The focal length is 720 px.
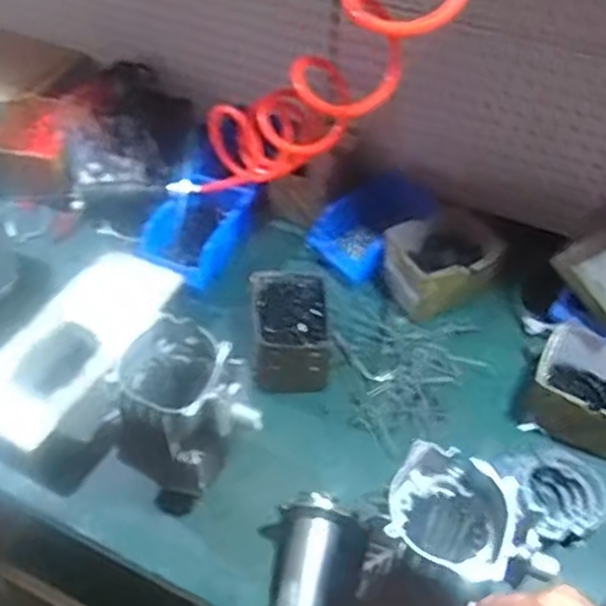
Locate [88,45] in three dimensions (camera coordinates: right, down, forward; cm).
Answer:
(-40.0, -47.9, 135.3)

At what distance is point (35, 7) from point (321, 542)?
1137 millimetres

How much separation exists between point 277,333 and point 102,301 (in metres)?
0.267

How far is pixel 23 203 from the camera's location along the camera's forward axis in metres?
1.136

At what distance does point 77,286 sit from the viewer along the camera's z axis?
1.012 metres

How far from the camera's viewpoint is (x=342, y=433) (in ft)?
3.073

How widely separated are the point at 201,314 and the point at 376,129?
1.381ft

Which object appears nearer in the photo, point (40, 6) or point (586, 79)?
point (586, 79)

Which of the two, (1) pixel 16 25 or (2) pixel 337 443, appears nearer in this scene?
(2) pixel 337 443

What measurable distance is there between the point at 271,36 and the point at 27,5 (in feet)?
1.787

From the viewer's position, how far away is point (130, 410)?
73.0 cm

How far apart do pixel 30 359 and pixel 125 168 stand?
439 mm

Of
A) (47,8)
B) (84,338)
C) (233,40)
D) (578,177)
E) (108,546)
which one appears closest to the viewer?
(108,546)

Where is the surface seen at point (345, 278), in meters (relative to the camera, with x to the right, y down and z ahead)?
(0.065, -0.038, 1.109)

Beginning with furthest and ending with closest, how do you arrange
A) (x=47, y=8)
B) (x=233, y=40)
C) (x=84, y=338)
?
(x=47, y=8)
(x=233, y=40)
(x=84, y=338)

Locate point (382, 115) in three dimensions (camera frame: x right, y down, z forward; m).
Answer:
(0.127, -0.298, 1.164)

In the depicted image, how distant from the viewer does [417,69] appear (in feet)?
3.573

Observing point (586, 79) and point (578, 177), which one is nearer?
point (586, 79)

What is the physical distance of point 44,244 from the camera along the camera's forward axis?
1.147m

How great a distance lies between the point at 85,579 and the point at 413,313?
0.839 meters

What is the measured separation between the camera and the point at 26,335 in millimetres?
940

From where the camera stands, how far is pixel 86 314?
39.16 inches

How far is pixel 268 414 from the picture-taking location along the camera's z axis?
91.3cm
